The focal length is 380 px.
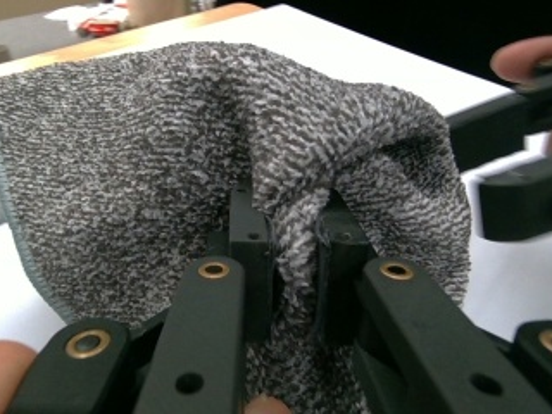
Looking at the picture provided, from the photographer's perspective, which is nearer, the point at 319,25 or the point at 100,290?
the point at 100,290

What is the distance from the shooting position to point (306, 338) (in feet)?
0.30

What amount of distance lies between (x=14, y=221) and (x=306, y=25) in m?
0.50

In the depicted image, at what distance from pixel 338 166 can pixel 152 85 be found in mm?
65

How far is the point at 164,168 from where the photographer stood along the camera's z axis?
0.11 meters

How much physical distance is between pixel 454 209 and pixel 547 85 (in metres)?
0.08

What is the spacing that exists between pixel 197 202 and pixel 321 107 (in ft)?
0.16

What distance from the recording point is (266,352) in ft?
0.31

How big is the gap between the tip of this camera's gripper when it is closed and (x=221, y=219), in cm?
2.1

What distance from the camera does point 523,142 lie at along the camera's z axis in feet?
0.51

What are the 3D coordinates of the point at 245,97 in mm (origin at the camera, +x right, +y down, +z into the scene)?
(-8, -29, 99)

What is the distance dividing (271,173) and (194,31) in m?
0.45

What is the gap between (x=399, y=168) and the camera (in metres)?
0.12

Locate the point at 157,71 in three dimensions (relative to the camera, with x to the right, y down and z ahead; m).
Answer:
(-0.038, -0.044, 0.118)

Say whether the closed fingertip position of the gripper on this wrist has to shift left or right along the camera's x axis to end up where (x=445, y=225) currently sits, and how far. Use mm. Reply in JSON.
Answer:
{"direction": "right", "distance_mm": 49}

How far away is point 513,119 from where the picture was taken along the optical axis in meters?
0.15

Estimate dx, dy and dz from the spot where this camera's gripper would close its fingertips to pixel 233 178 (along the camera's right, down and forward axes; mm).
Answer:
(-14, -11, 5)

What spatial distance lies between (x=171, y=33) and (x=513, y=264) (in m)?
0.45

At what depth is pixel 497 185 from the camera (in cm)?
10.7

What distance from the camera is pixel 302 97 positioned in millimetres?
99

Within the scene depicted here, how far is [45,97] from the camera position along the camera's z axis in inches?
5.12

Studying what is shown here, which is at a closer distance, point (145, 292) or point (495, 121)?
point (145, 292)

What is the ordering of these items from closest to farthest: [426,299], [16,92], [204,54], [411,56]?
[426,299], [204,54], [16,92], [411,56]

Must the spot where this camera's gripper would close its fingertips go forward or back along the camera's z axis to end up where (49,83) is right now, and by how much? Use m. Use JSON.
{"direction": "forward", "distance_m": 0.020}

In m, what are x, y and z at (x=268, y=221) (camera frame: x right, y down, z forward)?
(-0.002, 0.004, 0.095)

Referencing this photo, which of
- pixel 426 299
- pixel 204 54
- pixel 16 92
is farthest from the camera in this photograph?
pixel 16 92

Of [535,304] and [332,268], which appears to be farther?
[535,304]
